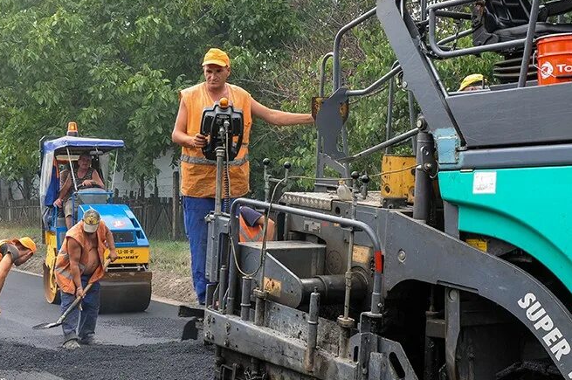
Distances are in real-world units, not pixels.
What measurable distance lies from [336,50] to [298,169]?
8282mm

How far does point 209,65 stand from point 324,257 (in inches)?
89.4

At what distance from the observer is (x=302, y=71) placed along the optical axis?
13.6 m

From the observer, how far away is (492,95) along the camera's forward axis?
163 inches

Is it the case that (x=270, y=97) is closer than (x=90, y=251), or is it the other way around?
(x=90, y=251)

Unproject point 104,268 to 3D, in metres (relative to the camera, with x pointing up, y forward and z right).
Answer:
(-0.80, 9.47, -1.84)

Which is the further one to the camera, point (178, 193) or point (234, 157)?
point (178, 193)

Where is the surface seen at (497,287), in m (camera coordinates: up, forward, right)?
(-0.42, 4.07, 0.91)

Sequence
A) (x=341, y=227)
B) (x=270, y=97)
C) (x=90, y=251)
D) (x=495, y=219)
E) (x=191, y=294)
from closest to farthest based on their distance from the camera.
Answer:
(x=495, y=219) < (x=341, y=227) < (x=90, y=251) < (x=191, y=294) < (x=270, y=97)

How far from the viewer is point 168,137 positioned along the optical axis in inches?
703

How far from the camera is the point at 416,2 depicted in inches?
290

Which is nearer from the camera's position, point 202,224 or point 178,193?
point 202,224

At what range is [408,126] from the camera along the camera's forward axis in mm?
10765

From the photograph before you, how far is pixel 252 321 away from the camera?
5.40 meters

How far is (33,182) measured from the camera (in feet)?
97.9

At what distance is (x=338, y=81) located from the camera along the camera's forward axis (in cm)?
580

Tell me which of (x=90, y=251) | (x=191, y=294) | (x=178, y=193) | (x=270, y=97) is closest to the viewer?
(x=90, y=251)

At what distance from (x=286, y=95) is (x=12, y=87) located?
7483mm

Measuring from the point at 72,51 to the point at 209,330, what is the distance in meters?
13.0

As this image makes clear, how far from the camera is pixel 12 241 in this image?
8.14m

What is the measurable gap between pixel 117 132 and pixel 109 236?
9.23 m

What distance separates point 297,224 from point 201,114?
5.54 ft

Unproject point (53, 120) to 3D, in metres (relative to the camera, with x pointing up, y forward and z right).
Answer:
(1.40, 18.75, -4.65)
